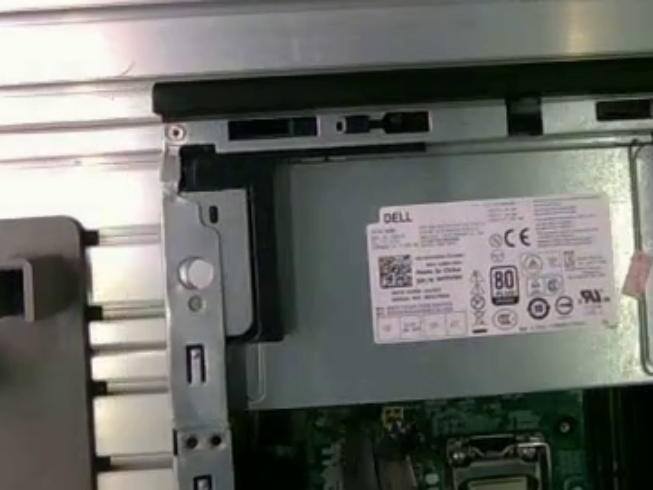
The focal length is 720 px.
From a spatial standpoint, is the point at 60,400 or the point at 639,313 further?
the point at 60,400

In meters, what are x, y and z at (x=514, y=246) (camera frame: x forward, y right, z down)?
(0.226, 0.059, 0.000)

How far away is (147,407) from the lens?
1.266 feet

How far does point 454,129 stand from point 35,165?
25.4 cm

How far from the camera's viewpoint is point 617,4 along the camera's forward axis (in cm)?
38.0

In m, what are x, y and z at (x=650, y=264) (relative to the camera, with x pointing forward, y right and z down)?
(0.227, 0.103, 0.006)

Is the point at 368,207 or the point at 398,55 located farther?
the point at 398,55

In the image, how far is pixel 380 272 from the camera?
22.5 centimetres

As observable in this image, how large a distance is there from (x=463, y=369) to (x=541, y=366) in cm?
2.5

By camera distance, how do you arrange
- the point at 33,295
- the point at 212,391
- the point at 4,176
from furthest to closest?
the point at 4,176
the point at 33,295
the point at 212,391

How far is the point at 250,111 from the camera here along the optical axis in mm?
212

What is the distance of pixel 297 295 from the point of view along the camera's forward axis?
22.5cm

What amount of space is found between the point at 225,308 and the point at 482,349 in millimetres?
81

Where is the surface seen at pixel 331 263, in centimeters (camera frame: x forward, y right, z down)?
(22.5, 0.2, 0.5)

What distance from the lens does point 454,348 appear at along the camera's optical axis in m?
0.227

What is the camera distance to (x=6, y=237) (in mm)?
373

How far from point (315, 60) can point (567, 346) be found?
0.215 m

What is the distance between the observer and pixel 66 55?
375mm

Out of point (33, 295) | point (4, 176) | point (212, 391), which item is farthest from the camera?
point (4, 176)

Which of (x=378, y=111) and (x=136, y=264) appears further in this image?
(x=136, y=264)

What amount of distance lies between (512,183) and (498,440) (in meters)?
0.190

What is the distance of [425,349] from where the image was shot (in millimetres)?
227

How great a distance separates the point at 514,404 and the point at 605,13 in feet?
0.704
